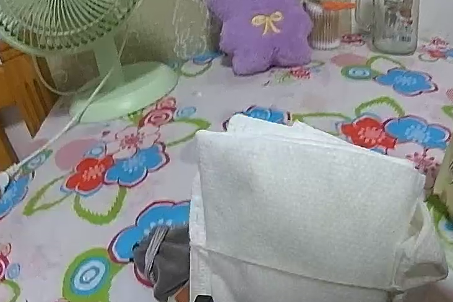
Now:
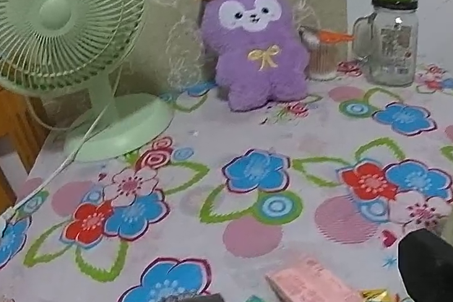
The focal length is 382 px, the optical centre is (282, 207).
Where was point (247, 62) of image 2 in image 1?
[250, 27]
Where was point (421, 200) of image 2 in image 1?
[420, 150]
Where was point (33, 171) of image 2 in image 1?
[39, 134]
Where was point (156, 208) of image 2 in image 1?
[156, 159]
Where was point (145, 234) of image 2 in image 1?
[143, 181]
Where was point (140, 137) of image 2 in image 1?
[145, 99]
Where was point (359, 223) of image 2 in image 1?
hidden
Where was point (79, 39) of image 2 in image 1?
out of view
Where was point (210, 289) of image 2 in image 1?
hidden
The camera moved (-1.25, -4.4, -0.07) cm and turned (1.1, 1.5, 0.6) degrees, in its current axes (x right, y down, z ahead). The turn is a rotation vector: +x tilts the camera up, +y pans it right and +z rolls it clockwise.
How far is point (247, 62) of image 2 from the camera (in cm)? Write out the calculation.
In image 1: (250, 27)
Lens distortion: too large to triangulate
Estimated depth: about 50.4 cm
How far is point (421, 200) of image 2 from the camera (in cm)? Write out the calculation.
In image 1: (420, 150)
Lens distortion: too large to triangulate
Estimated depth: about 36.5 cm
